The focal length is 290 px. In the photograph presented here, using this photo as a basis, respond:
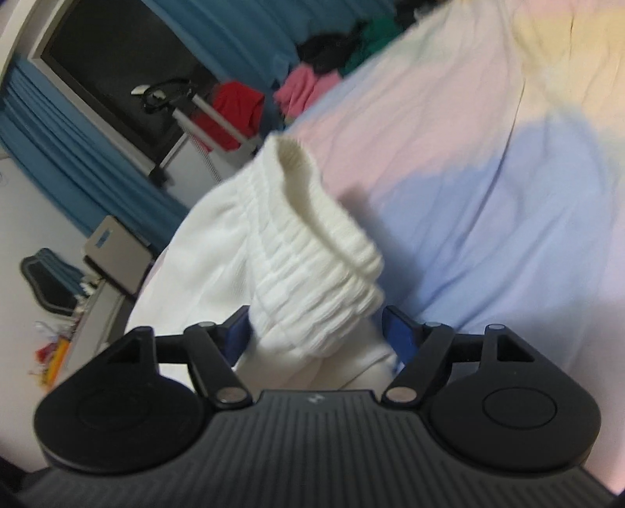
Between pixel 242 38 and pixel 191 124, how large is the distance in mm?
597

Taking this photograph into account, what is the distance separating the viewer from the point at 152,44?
1.13 m

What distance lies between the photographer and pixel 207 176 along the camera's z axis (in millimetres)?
1523

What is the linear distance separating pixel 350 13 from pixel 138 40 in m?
1.19

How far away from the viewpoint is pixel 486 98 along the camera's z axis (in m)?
0.19

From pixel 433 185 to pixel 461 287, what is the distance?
0.08 metres

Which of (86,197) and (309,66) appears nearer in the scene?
(309,66)

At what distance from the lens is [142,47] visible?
112.7 centimetres

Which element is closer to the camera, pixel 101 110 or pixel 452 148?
pixel 452 148

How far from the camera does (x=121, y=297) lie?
1120 millimetres

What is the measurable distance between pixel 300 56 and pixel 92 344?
5.540 feet

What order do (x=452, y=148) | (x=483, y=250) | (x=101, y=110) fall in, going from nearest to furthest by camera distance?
1. (x=483, y=250)
2. (x=452, y=148)
3. (x=101, y=110)

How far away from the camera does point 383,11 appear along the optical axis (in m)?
1.03

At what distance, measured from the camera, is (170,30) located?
109.7cm

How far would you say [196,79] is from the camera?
1.28 meters

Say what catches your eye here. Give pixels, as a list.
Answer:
- ribbed elastic waistband (324, 266)

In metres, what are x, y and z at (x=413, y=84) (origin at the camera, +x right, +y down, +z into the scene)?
(0.109, -0.190, 0.286)

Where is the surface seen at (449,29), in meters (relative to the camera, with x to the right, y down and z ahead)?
(0.193, -0.324, 0.308)
